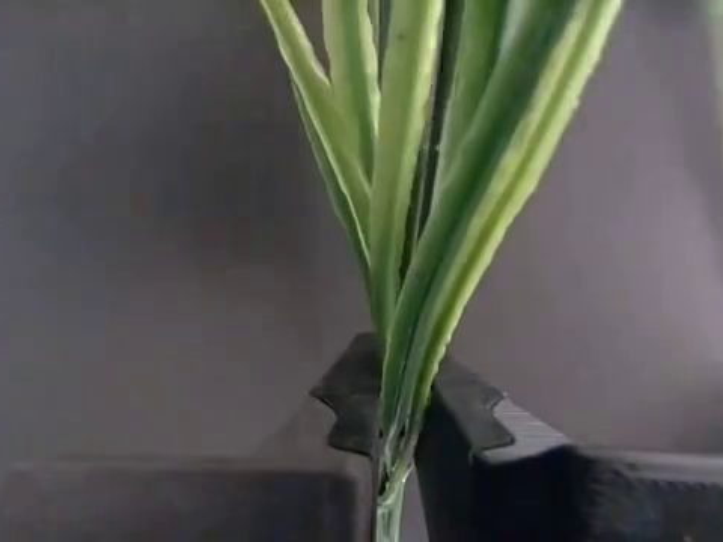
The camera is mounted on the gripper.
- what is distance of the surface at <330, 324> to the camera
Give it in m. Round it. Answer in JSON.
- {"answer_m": 0.16}
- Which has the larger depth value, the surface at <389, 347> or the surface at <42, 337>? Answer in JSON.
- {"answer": "surface at <42, 337>"}
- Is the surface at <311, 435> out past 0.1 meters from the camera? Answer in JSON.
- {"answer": false}
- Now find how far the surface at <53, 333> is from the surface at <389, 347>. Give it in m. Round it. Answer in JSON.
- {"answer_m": 0.10}
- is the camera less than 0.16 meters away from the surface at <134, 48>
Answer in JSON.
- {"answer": true}
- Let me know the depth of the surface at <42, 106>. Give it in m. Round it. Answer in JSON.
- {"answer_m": 0.11}
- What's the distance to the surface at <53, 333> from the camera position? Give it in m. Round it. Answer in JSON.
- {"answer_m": 0.13}
